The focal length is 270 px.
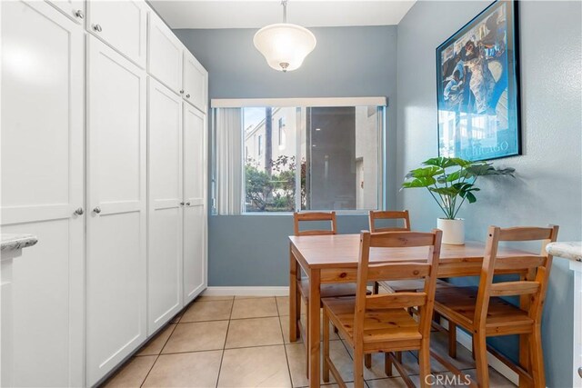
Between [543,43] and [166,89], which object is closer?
[543,43]

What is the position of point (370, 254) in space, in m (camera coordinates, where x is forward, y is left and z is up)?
(1.54, -0.45, -0.35)

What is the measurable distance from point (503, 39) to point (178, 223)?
2672mm

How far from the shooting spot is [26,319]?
3.67 ft

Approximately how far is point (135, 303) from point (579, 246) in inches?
87.1

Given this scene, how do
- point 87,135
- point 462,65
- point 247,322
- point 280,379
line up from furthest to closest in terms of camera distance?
point 247,322 → point 462,65 → point 280,379 → point 87,135

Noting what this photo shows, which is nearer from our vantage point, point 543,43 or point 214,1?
point 543,43

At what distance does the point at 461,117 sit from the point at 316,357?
193 cm

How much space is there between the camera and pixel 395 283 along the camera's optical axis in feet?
6.85

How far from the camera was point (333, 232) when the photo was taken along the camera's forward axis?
2.25 meters

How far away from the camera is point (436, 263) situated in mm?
1230

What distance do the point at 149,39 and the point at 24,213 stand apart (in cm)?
143

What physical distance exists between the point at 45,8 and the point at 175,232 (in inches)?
62.6

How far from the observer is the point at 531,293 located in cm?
130

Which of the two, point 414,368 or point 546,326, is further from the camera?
point 414,368

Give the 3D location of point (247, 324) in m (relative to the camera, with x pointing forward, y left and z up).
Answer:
(2.34, 0.37, -1.13)

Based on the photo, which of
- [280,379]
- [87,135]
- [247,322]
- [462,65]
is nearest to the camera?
[87,135]

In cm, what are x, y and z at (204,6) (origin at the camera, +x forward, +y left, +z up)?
(266, 85, 184)

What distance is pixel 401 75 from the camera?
2961 millimetres

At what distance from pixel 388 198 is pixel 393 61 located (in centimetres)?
155

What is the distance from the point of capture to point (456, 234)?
5.78 ft

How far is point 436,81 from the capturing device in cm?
236

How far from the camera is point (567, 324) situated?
135 centimetres
